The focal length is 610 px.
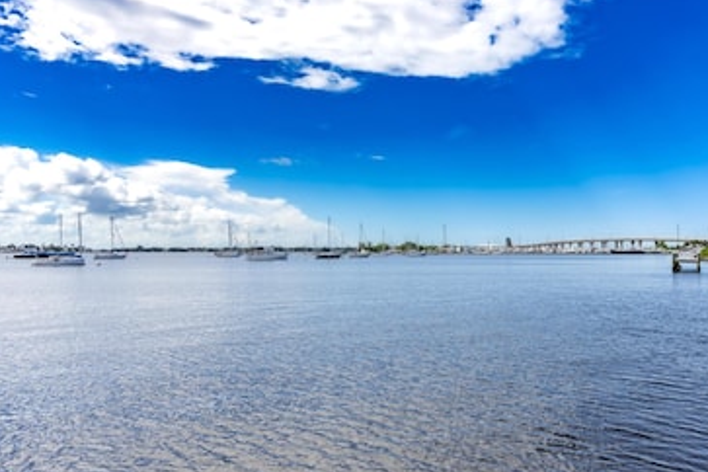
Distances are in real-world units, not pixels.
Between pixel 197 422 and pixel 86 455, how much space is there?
4.19 meters

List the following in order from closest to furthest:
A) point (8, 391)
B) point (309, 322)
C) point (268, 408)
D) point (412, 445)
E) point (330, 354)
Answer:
point (412, 445) < point (268, 408) < point (8, 391) < point (330, 354) < point (309, 322)

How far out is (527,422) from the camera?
873 inches

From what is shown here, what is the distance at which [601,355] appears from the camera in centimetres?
3458

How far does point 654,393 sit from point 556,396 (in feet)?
14.5

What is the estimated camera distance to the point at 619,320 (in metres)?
51.8

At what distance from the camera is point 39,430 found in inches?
974

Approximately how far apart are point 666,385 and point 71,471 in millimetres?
23887

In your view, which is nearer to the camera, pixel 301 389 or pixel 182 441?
pixel 182 441

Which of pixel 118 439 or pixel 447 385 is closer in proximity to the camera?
pixel 118 439

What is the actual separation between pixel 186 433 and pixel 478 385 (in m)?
13.1

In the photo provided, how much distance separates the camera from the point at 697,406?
22.5m

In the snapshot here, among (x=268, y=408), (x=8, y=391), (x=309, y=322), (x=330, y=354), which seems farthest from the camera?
(x=309, y=322)

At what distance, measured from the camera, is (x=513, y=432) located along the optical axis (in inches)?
829

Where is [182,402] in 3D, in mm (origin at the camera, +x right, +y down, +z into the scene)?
(-7197, 7314, 27790)

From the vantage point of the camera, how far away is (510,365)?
33.2 metres

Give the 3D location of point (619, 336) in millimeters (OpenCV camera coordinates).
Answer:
(19543, 7479, 42143)

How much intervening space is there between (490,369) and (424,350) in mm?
7300

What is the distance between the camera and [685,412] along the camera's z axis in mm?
21862

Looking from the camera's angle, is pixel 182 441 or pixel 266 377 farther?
pixel 266 377

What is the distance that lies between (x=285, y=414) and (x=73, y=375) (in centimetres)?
1572

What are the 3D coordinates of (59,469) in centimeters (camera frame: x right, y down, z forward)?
(-876, 717, 2008)

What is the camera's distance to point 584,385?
27392 millimetres
